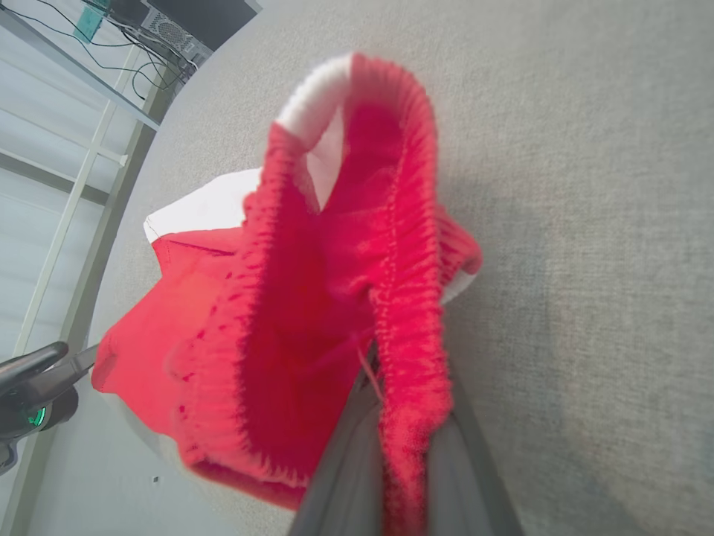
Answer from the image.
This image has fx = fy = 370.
Hey, which is nearer the camera, the surface at (70,279) or the surface at (652,448)? Format: JSON

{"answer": "surface at (652,448)"}

From the camera's point of view, is the surface at (699,433) or the surface at (552,144) farther away? Format: JSON

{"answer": "surface at (552,144)"}

Distance of the surface at (56,227) from the lens? (in millimetres) Format: JSON

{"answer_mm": 2057}

Give the 3D distance separating the surface at (70,279) and the surface at (552,144). (in millimetres) Format: JSON

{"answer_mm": 2542}

